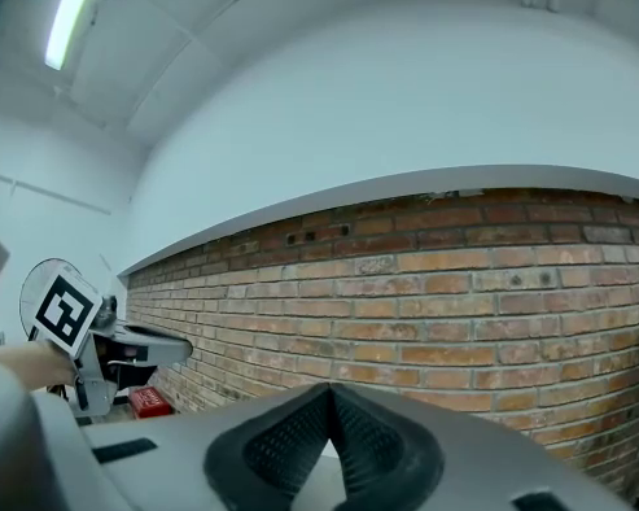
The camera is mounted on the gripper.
camera depth of point (315, 169) - 498 millimetres
camera depth of point (515, 330) - 300 millimetres
camera depth of point (406, 359) - 402 millimetres
